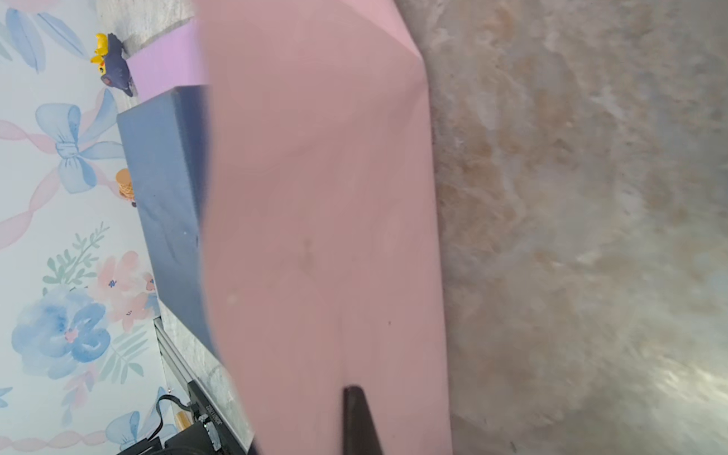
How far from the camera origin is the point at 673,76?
0.322 ft

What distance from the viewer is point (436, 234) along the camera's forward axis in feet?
0.539

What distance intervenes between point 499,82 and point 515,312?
3.19 inches

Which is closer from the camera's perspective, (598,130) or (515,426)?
(598,130)

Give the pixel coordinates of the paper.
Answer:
[320,208]

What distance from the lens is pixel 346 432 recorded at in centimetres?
8.1

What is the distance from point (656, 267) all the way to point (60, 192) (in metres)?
0.771

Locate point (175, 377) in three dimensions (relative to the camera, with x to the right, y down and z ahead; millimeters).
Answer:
(-347, 254, 693)

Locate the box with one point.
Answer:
[167,183]

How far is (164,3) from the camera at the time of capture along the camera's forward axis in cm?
32.6

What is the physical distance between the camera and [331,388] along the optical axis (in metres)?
0.093

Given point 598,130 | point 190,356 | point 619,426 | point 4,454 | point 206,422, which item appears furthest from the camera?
point 4,454

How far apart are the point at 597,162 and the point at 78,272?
2.571ft

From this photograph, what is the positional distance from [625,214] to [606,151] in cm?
1.8

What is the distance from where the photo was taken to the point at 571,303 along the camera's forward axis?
134mm

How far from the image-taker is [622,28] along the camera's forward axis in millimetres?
102

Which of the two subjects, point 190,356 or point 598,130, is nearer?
point 598,130

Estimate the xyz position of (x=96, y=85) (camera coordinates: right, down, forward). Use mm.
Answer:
(-462, -229, 604)

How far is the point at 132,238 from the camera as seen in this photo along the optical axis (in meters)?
0.690
